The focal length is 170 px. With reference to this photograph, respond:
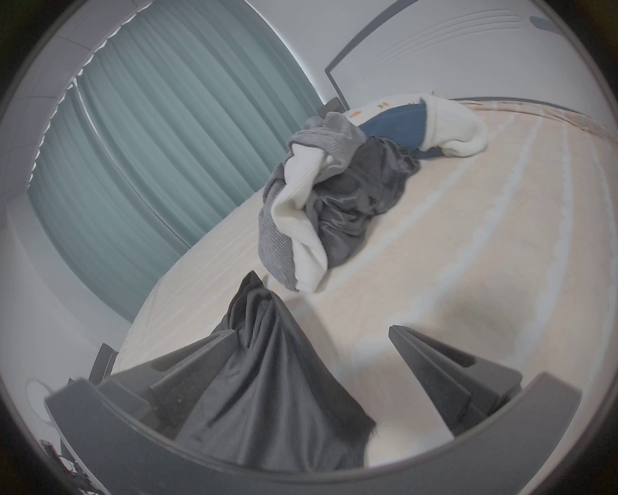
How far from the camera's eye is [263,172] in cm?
129.1

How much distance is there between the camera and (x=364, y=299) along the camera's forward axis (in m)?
0.139

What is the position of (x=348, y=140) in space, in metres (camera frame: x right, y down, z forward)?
(0.047, -0.124, 0.171)

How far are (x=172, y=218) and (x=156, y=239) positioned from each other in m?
0.268

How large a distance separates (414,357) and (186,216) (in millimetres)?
1623

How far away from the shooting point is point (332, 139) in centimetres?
15.7

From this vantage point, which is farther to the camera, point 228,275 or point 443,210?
point 228,275

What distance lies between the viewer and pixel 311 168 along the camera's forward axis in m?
0.156

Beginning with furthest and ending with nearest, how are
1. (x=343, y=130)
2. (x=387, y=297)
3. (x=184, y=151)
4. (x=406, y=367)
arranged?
(x=184, y=151), (x=343, y=130), (x=387, y=297), (x=406, y=367)

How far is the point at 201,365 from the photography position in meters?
0.056

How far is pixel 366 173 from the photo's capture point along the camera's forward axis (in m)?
0.218

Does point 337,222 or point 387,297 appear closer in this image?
point 387,297

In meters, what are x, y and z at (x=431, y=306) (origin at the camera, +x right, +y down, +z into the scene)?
(0.091, 0.043, 0.103)

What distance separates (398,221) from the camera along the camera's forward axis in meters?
0.182

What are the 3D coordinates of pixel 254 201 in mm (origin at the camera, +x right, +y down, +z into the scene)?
(-264, -227, 783)

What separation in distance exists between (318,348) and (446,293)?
0.366ft

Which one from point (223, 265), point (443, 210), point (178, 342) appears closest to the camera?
point (443, 210)

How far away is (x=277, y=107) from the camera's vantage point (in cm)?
110.5

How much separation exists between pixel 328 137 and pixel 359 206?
0.269 ft

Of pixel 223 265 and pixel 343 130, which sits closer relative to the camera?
pixel 343 130

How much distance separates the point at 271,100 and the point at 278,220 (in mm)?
1499

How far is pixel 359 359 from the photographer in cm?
10.6

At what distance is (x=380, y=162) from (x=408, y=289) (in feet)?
0.634
